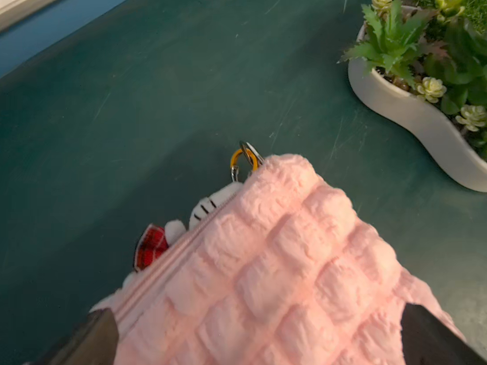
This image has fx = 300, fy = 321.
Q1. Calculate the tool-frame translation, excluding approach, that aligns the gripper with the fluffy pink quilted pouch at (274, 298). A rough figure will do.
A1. Right by 1 cm / down by 3 cm.

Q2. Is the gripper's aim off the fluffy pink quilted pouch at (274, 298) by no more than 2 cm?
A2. No

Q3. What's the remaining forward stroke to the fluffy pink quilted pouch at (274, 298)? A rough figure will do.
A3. Roughly 3 cm.

